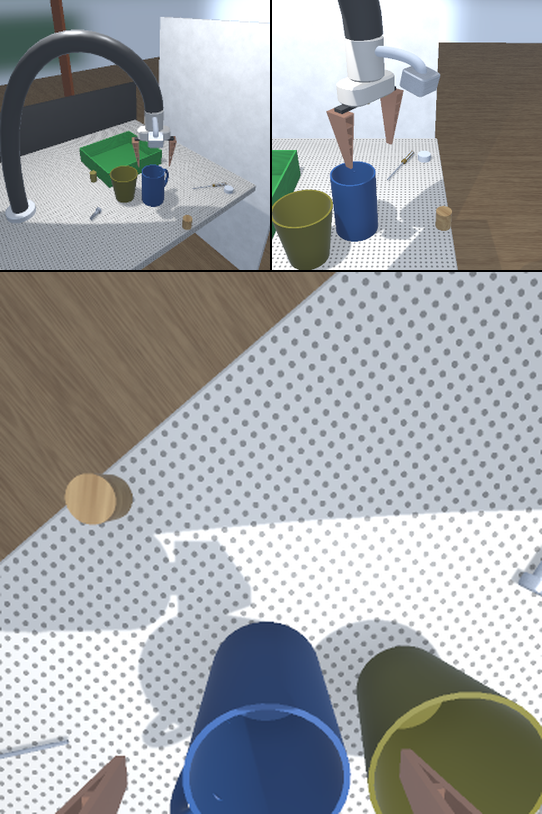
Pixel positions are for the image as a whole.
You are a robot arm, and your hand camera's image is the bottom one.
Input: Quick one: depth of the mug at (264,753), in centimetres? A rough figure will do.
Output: 26 centimetres
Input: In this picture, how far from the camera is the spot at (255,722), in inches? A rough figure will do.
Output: 12 inches
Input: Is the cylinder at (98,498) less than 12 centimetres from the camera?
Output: No
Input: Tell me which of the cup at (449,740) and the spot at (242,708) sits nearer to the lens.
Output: The spot at (242,708)
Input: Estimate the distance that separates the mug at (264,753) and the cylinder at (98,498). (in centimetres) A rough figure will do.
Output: 18 centimetres
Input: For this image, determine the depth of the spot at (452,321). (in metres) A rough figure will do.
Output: 0.27 metres
